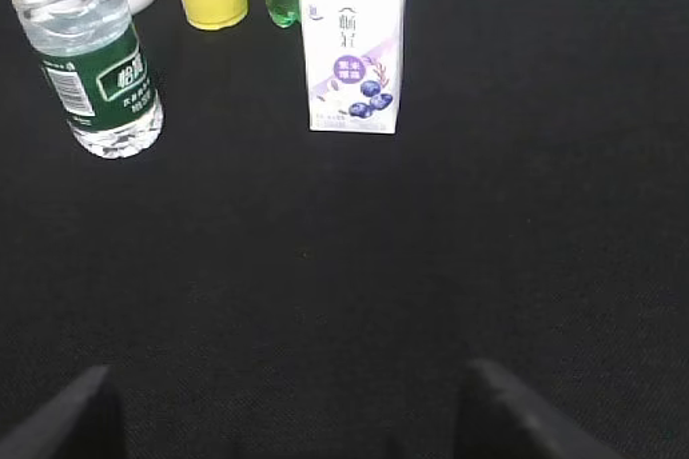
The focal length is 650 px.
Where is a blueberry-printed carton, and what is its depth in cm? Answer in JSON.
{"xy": [346, 28], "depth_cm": 32.9}
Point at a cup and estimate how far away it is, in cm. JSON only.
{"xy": [216, 6], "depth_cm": 45.1}
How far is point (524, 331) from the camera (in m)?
0.289
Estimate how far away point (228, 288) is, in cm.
31.8
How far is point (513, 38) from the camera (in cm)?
42.5
